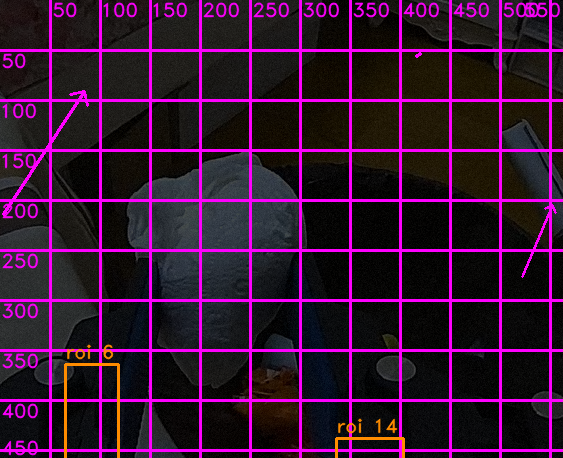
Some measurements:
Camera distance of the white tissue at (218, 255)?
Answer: approx. 11.4 centimetres
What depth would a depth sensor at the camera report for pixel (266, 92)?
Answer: approx. 139.1 centimetres
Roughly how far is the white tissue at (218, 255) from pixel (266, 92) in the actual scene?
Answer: approx. 133.3 centimetres
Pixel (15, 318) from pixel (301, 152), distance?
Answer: approx. 110.4 centimetres
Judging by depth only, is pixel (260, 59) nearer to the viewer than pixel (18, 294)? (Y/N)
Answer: N
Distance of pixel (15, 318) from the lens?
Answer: approx. 17.8 centimetres
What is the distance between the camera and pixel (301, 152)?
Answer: approx. 124.9 centimetres
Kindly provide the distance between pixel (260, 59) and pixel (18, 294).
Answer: approx. 118.2 centimetres
